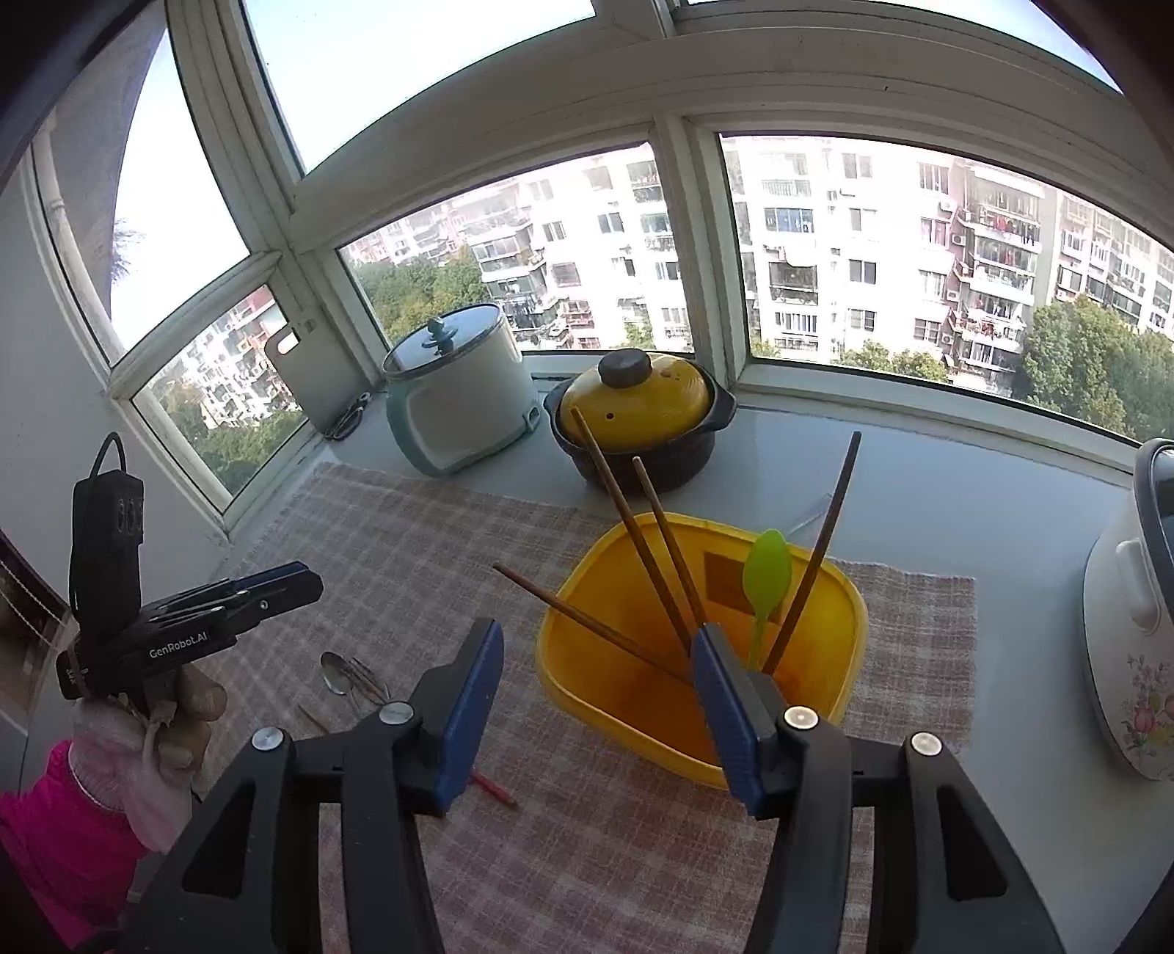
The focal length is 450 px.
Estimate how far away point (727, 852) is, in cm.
21.7
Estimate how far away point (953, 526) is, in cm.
31.7
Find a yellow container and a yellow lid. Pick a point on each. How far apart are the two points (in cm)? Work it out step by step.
Yellow container: at (588, 677), depth: about 24.4 cm
Yellow lid: at (637, 398), depth: about 39.4 cm
Difference across the image: about 19.9 cm
Depth difference = 39.4 - 24.4 = 15.0 cm
Distance = sqrt(difference across the image^2 + depth difference^2) = sqrt(19.9^2 + 15.0^2) = 24.9 cm
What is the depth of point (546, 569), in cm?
41.6
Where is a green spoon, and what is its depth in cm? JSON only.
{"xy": [768, 564], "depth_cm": 20.5}
